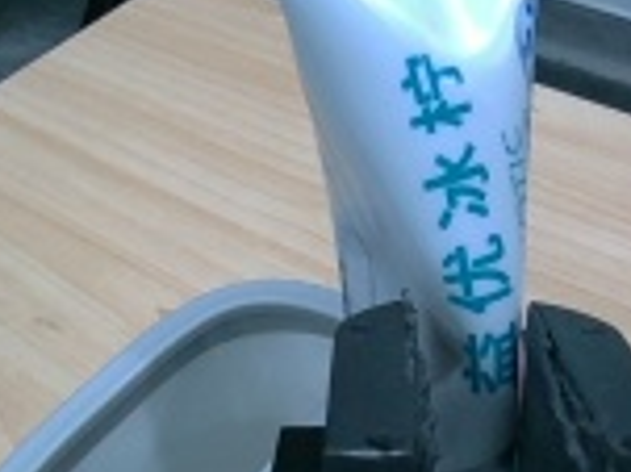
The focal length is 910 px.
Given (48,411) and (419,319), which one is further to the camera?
(48,411)

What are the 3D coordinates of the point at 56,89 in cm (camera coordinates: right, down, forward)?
(-11.5, -6.4, 42.5)

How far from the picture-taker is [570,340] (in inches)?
3.56

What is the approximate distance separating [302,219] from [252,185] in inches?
1.18

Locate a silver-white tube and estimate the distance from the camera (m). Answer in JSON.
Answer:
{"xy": [428, 89], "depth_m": 0.085}

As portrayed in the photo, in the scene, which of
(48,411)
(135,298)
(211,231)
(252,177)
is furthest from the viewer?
(252,177)

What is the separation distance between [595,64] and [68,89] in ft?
3.763

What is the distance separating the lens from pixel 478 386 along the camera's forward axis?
0.298 feet

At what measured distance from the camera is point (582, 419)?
7.8 centimetres

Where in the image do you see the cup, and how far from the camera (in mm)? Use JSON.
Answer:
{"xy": [135, 465], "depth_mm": 160}

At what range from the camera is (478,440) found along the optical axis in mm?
92

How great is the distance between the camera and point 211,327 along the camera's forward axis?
160mm

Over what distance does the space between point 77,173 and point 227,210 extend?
0.070 m

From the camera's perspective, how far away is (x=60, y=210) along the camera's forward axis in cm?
36.4

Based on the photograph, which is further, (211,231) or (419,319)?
(211,231)

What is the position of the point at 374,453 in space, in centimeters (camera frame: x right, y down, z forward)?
(0.5, 1.8, 7.3)

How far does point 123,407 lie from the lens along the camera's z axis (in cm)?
15.4

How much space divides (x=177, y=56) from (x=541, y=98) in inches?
6.63

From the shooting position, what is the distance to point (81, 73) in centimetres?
43.5
